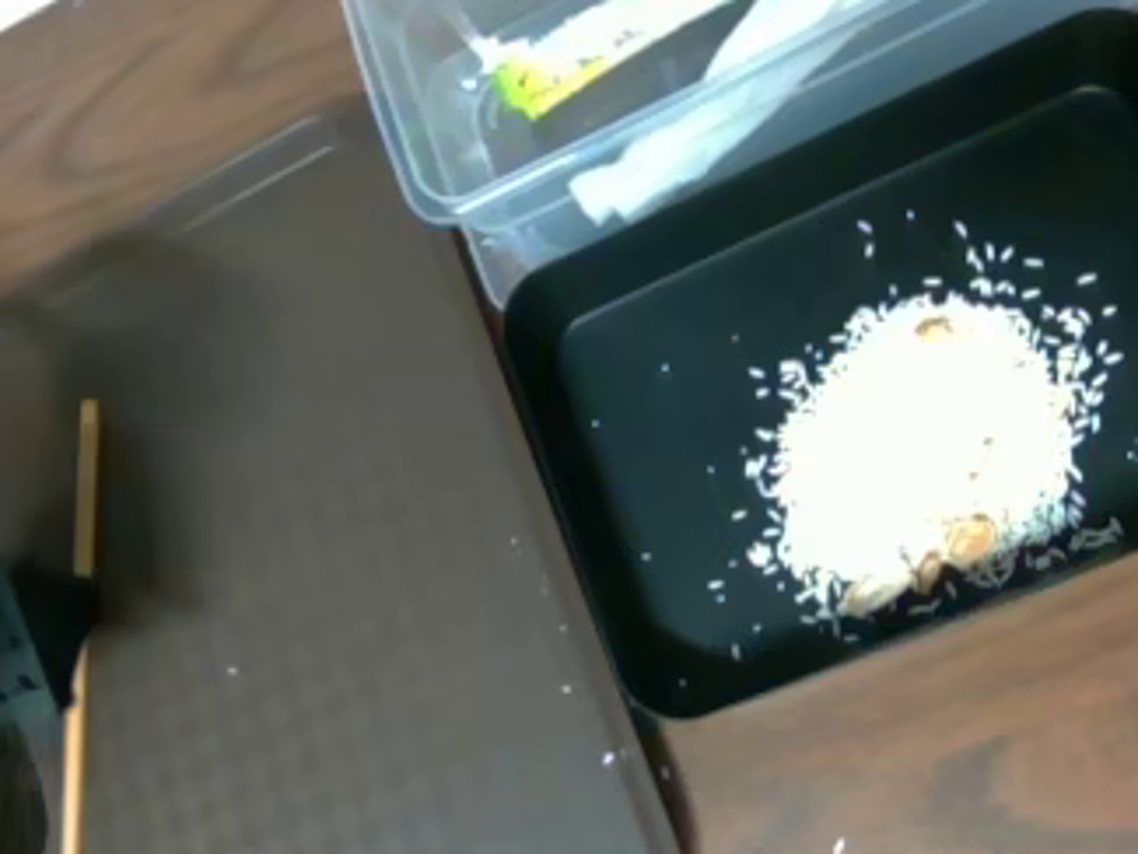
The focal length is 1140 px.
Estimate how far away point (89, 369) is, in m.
0.57
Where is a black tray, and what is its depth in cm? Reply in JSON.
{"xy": [1059, 148], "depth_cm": 44.2}
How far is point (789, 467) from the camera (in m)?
0.45
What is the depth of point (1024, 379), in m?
0.42
